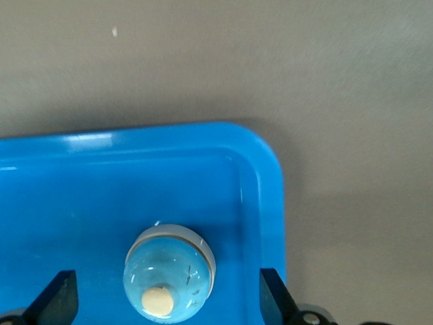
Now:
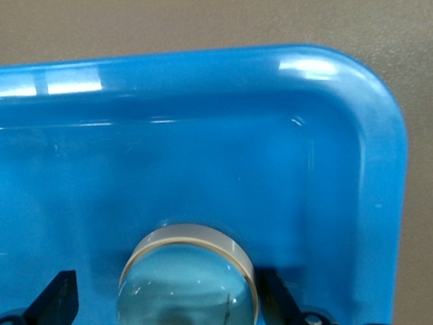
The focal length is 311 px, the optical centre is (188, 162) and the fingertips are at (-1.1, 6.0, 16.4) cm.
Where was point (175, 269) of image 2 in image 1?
[159, 252]
